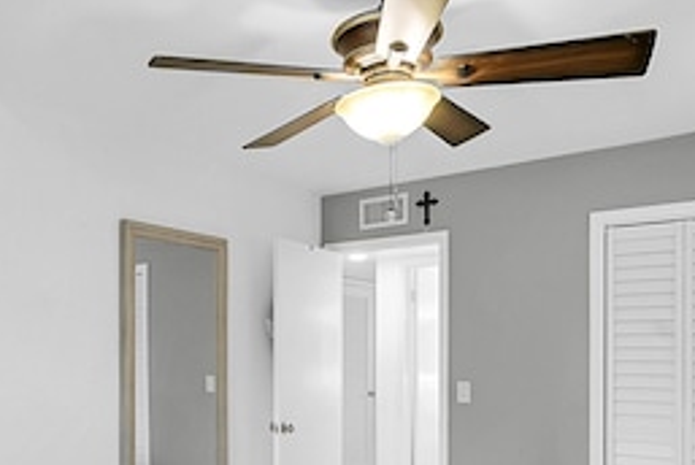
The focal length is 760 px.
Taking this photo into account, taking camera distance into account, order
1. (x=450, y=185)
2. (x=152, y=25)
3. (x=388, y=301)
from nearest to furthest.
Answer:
(x=152, y=25)
(x=450, y=185)
(x=388, y=301)

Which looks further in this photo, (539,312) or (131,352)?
(539,312)

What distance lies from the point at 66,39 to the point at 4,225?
34.1 inches

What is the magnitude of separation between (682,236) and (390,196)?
1532mm

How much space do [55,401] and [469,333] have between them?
2.21 m

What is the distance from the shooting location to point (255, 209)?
4337 mm

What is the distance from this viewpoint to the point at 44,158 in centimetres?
315

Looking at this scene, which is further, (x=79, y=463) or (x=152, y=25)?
(x=79, y=463)

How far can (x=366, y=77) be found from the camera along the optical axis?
198 cm

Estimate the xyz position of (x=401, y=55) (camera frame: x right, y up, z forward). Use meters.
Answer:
(0.12, 0.41, 1.93)

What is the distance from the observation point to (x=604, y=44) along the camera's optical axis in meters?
1.80

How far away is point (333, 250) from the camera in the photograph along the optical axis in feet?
15.5

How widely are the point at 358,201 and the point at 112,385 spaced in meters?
1.99

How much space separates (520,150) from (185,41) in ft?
6.46

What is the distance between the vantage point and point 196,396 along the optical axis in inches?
152

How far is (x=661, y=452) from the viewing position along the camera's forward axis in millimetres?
3622

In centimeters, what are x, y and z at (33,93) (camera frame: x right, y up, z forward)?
(-124, 54, 297)

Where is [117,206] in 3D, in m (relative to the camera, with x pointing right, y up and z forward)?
(-1.08, 0.11, 3.47)

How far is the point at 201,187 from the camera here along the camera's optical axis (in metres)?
3.97

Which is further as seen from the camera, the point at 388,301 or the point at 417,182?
the point at 388,301

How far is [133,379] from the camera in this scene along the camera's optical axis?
3.39m

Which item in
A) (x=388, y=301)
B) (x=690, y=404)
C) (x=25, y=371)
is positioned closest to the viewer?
(x=25, y=371)

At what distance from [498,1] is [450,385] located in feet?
7.75
